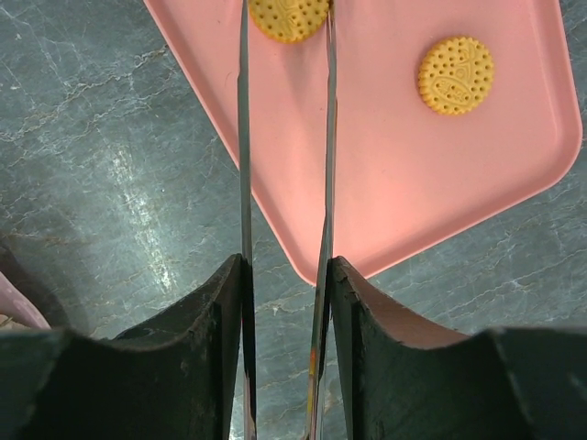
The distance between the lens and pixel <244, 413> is 0.30 m.
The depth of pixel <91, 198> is 0.24 m.
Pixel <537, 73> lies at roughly 0.24 m from the camera.
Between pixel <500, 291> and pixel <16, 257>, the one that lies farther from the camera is pixel <500, 291>.
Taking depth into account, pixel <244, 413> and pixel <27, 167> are 0.24 m apart.
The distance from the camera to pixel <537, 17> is 0.23 m.
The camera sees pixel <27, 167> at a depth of 0.23 m.
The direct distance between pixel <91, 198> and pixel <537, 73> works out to 0.31 m.
